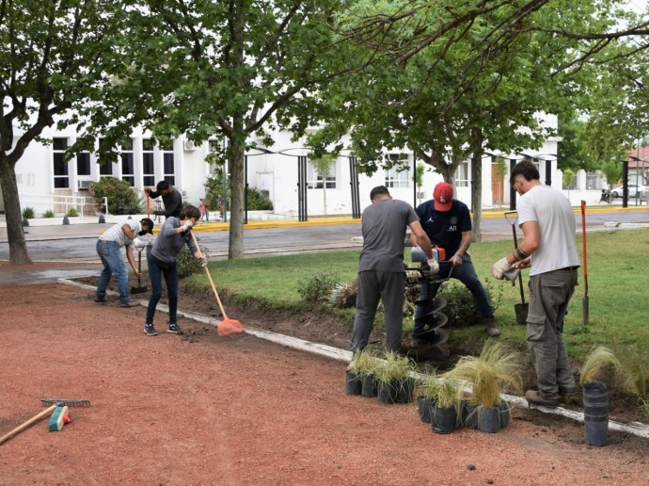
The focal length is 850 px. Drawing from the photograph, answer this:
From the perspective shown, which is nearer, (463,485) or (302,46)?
(463,485)

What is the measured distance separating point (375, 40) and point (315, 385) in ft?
11.9

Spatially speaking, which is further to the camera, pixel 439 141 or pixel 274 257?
pixel 439 141

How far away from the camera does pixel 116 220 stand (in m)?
36.2

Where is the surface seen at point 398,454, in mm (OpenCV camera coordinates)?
(512, 1465, 5902)

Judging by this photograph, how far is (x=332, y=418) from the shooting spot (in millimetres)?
6852

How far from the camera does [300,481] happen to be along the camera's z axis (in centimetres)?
542

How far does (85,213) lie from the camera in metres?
39.9

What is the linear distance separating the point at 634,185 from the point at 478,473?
6650 cm

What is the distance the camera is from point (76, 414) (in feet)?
22.9

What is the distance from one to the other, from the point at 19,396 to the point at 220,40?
10.1 metres

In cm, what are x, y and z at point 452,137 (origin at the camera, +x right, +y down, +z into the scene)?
(311, -256, 2061)

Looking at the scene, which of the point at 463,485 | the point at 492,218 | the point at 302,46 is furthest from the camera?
the point at 492,218

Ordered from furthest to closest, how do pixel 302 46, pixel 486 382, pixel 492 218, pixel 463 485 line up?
pixel 492 218, pixel 302 46, pixel 486 382, pixel 463 485

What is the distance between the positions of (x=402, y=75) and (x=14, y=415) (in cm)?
995

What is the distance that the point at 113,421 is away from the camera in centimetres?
681

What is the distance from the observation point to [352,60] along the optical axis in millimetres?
15055

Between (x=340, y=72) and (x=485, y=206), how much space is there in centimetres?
3673

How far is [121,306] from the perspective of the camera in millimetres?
13047

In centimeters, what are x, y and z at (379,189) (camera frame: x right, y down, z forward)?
(53, -51, 820)

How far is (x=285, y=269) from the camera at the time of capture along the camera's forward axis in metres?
15.5

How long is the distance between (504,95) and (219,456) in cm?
1156
